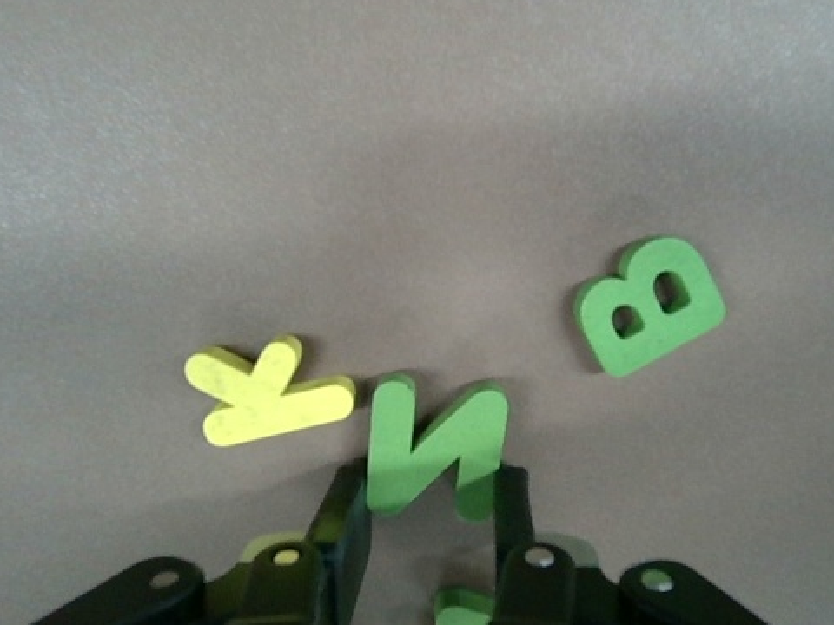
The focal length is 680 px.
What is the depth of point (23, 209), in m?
0.145
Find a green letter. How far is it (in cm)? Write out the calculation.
Pixel: (468, 433)
Opposite edges: (369, 442), (500, 452)
Span in the image = √((500 − 369)² + (452 − 442)²) = 131 px
Actual span ≈ 2.9 cm
Distance from the camera = focal length × actual span ÷ span in the image = 680 × 2.9 ÷ 131 = 15.1 cm
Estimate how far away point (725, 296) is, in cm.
16.0
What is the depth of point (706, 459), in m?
0.166
